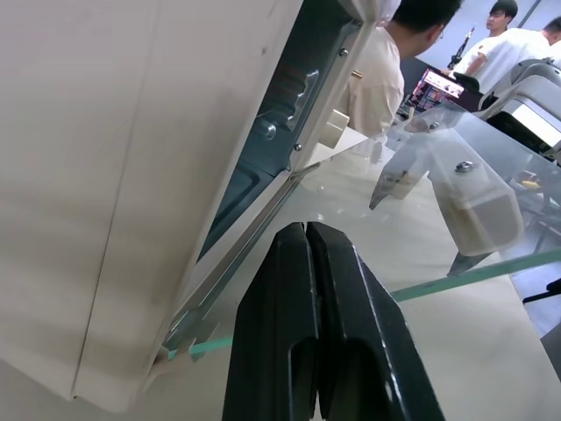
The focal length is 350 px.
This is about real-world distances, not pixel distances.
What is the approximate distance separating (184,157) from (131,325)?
0.054m

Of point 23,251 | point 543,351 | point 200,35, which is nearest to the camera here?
point 200,35

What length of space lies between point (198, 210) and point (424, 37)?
1089 millimetres

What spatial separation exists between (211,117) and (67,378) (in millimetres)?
104

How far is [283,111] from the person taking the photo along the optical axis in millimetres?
317

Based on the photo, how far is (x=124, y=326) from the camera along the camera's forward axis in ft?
0.324

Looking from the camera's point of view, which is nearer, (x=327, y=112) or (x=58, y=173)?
(x=58, y=173)

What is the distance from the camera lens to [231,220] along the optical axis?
0.751 feet

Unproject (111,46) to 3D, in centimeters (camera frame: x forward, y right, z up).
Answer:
(6.9, -3.4, 3.4)

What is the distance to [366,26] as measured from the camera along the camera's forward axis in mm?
275

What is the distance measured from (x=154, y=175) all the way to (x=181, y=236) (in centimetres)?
1.6

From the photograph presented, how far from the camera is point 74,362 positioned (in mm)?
111

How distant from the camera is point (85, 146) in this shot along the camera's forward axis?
77 millimetres

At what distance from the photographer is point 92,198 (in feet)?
0.270

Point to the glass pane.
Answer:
(421, 264)

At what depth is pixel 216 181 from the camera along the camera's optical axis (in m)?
0.078

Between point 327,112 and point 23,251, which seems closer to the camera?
point 23,251

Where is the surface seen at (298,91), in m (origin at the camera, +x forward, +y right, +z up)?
(0.310, 0.017, 0.109)
